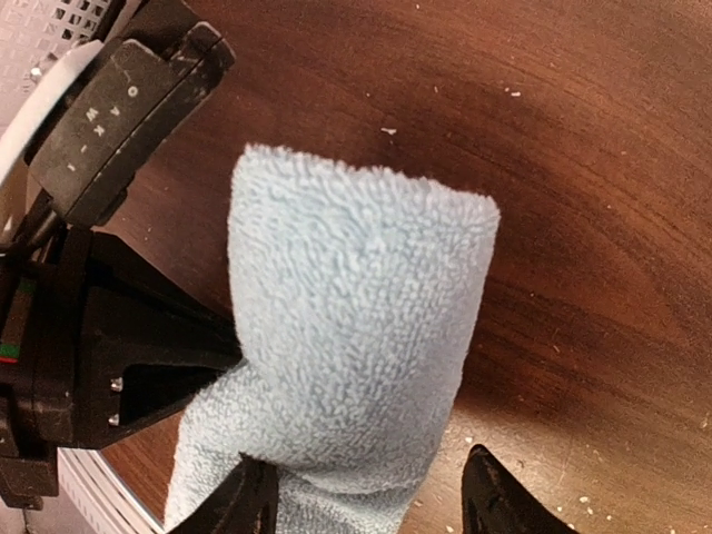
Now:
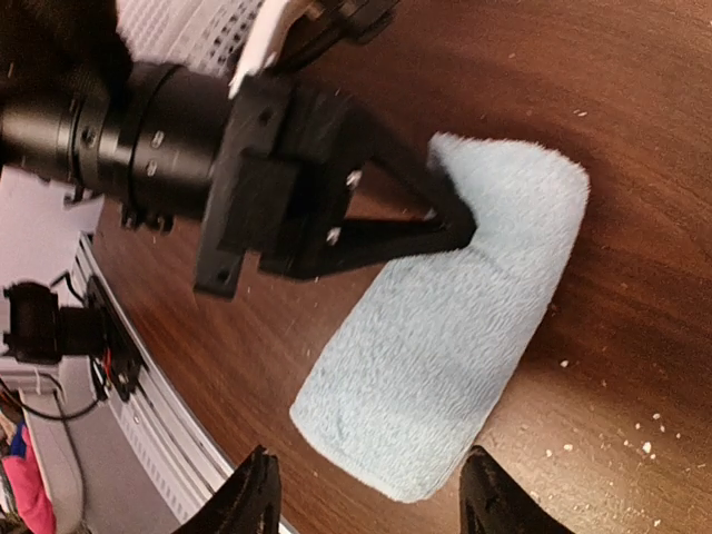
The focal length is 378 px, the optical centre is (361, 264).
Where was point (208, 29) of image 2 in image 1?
[45, 1]
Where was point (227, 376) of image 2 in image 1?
hidden
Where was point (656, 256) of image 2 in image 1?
[605, 311]
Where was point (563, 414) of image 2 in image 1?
hidden
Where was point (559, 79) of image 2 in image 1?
[483, 42]
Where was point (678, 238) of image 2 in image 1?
[638, 287]
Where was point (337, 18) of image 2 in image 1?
moved
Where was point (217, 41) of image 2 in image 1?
[60, 14]
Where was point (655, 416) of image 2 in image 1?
[580, 499]
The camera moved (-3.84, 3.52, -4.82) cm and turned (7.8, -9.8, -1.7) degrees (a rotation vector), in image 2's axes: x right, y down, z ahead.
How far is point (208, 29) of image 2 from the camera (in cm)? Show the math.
In image 1: (45, 1)
Lens distortion: too large to triangulate
Estimated depth ≈ 21.5 cm
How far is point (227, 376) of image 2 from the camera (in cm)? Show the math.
In image 1: hidden, so can't triangulate
Estimated depth ≈ 27.1 cm
